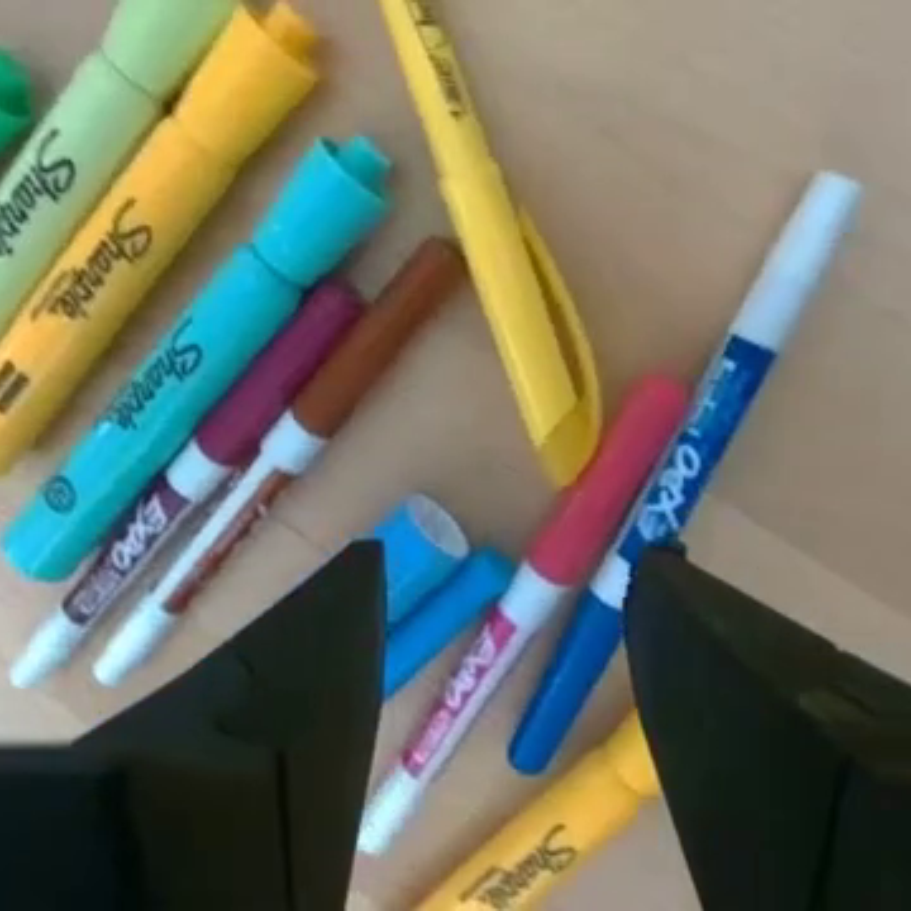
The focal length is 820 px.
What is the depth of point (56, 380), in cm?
17.7
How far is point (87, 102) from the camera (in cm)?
15.8
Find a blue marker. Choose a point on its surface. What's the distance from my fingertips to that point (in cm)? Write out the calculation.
Where the fingertips would meet: pixel (520, 597), depth ≈ 10.9 cm
Blue marker: pixel (803, 251), depth ≈ 15.5 cm
Forward = object depth - fingertip depth = 15.5 - 10.9 = 4.6 cm
Right of the fingertips ≈ 5.9 cm
Down from the fingertips ≈ -5.8 cm
Distance = sqrt(forward^2 + right^2 + down^2) = sqrt(4.6^2 + 5.9^2 + (-5.8)^2) = 9.5 cm
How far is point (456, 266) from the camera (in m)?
0.167
